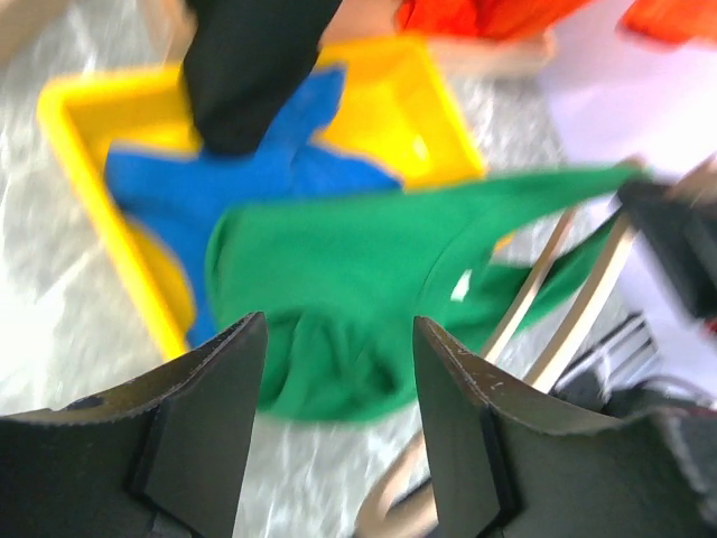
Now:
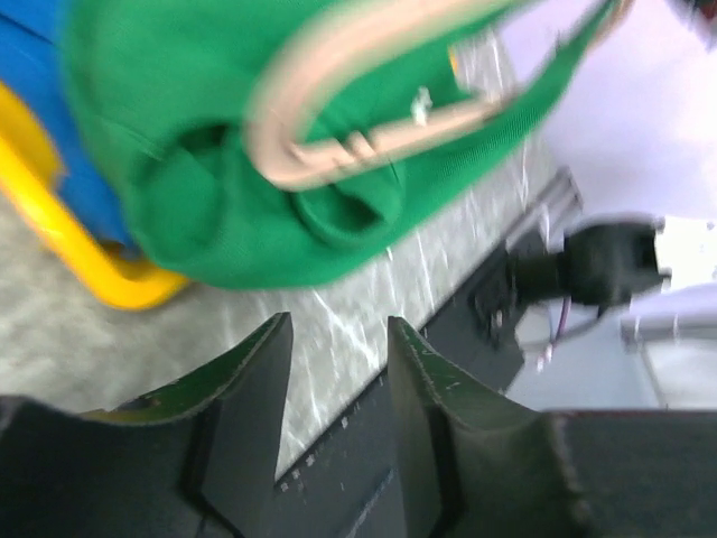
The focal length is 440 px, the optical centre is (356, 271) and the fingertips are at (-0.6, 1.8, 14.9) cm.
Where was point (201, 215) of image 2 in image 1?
[275, 371]
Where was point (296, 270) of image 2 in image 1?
[334, 415]
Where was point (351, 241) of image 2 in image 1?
[379, 404]
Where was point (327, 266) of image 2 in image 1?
[355, 415]
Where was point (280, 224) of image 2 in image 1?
[328, 384]
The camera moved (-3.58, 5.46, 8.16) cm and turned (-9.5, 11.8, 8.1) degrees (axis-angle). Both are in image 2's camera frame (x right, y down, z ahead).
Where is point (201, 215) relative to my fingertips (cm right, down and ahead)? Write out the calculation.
Same point in image 1: (275, 371)
Lens distortion: small
With the camera's turn undone = (275, 371) rotated by (9.5, -11.8, -8.1) degrees = (190, 317)
Disparity in y = 317 - 215 = 102 px
Pixels from centre = 317 - 271 = 46 px
Depth = (focal length · move down - pixels from centre · move ahead) / disparity = (440 · 5.46 - 46 · 8.16) / 102 = (2402.4 - 375.36) / 102 = 2027.04 / 102 = 19.9 cm
Right of the camera = (x - centre x) · depth / focal length = (201 - 356) · 19.9 / 440 = -7.0 cm
Down from the camera = (y - centre y) · depth / focal length = (215 - 271) · 19.9 / 440 = -2.5 cm
From the fingertips = (right, down, depth) - fingertips = (-7.0, -2.5, 19.9) - (-0.6, 1.8, 14.9) = (-6.4, -4.3, 5.0) cm
Between the fingers? no
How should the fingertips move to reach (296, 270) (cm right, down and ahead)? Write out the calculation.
Same point in image 1: (334, 415)
Lens distortion: small
With the camera's turn undone = (334, 415) rotated by (9.5, -11.8, -8.1) degrees = (259, 348)
Disparity in y = 348 - 270 = 78 px
Pixels from centre = 348 - 271 = 77 px
Depth = (focal length · move down - pixels from centre · move ahead) / disparity = (440 · 5.46 - 77 · 8.16) / 78 = (2402.4 - 628.32) / 78 = 1774.08 / 78 = 22.7 cm
Right of the camera = (x - centre x) · depth / focal length = (296 - 356) · 22.7 / 440 = -3.1 cm
Down from the camera = (y - centre y) · depth / focal length = (270 - 271) · 22.7 / 440 = -0.1 cm
From the fingertips = (right, down, depth) - fingertips = (-3.1, -0.1, 22.7) - (-0.6, 1.8, 14.9) = (-2.5, -1.9, 7.8) cm
Between the fingers? no
